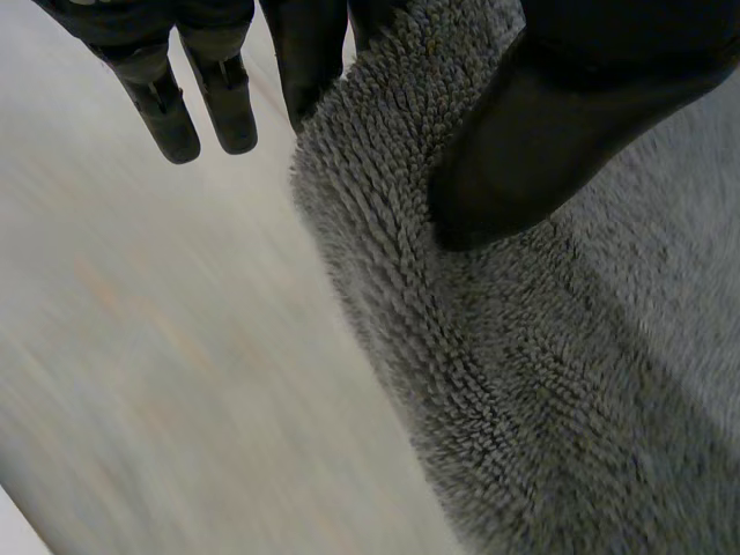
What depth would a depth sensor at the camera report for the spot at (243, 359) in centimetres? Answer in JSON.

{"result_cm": 59.3}

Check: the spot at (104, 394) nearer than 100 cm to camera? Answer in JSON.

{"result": true}

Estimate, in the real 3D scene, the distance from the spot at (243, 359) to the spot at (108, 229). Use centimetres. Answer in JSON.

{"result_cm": 24.9}

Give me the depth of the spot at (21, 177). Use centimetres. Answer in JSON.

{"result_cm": 59.4}

